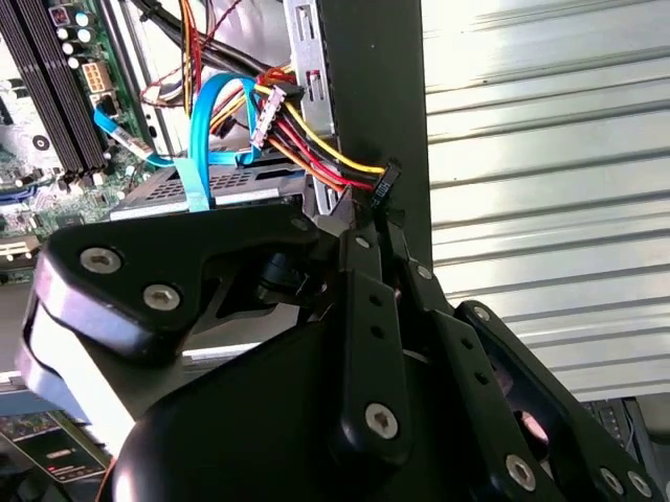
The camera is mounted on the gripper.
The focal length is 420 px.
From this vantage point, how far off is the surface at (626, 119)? 13.2 inches
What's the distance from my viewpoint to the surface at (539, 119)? 13.3 inches
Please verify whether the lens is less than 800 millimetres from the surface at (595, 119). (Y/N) Y
